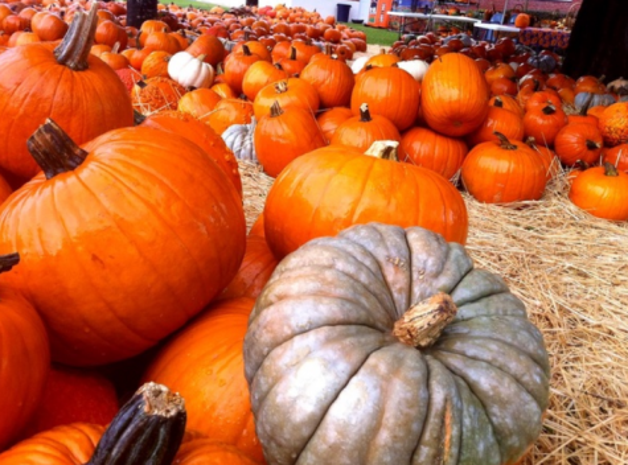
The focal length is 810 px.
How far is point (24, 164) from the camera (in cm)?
122.4
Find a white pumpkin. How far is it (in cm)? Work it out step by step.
Pixel: (191, 70)
Edges: (168, 62), (213, 79)
Span in pixels = sqrt((213 - 168)^2 + (79 - 62)^2) = 48 px
Actual span ≈ 19.6 cm
Distance = focal length * actual span / span in pixels = 810 * 19.6 / 48 = 330.8 cm
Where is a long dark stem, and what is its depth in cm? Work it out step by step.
Pixel: (54, 149)
Edges: (35, 131), (76, 168)
Span in pixels = sqrt((76 - 35)^2 + (168 - 131)^2) = 55 px
Actual span ≈ 7.1 cm
Distance = focal length * actual span / span in pixels = 810 * 7.1 / 55 = 104.6 cm
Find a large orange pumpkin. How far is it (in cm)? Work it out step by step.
Pixel: (354, 202)
Edges: (267, 200), (460, 197)
Span in pixels = sqrt((460 - 267)^2 + (200 - 197)^2) = 193 px
Actual span ≈ 30.7 cm
Distance = focal length * actual span / span in pixels = 810 * 30.7 / 193 = 128.8 cm
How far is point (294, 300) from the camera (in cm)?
92.2
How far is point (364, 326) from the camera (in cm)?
91.8
